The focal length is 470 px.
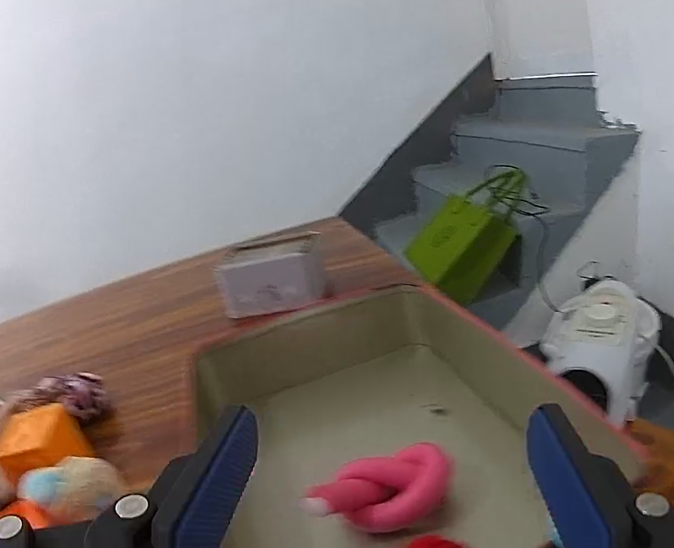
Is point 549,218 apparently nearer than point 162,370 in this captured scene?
No

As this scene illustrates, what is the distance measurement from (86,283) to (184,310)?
1.65 meters

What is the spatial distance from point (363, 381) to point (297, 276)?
0.17 meters

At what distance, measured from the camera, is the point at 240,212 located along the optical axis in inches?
76.06

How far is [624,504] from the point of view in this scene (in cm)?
6.3

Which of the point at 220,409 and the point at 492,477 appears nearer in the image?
the point at 492,477

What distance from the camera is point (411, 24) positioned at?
1.77 m

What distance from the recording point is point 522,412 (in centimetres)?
24.0

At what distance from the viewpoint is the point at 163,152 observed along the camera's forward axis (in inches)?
70.74

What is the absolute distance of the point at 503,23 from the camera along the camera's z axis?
1733 mm

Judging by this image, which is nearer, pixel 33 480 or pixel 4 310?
pixel 33 480

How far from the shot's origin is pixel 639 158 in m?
1.10

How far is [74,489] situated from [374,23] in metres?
1.96

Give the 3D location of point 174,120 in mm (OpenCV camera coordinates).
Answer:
(-675, -627, 1762)

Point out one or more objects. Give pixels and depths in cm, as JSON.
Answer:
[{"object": "small grey tin", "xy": [272, 288], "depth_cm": 48.5}, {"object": "pink knotted tube", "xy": [389, 489], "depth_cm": 21.3}, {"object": "white heater", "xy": [598, 338], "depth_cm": 46.2}, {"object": "green bag", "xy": [461, 247], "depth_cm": 114.6}]

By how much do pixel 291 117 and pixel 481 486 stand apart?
1.81 m

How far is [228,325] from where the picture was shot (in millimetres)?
491

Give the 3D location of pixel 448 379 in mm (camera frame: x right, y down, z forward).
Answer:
(77, 74, 312)
